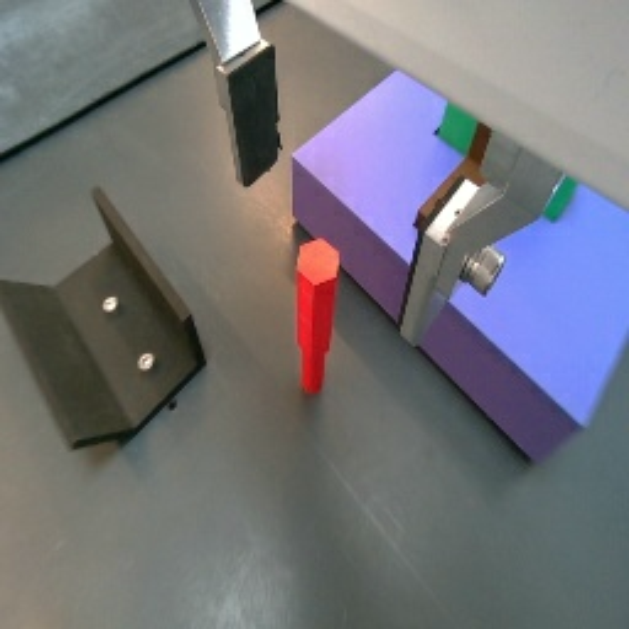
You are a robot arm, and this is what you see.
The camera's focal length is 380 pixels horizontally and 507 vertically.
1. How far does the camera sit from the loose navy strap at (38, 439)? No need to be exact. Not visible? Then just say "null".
null
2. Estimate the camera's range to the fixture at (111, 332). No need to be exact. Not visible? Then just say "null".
approx. 28 cm
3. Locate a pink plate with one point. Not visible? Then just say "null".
null
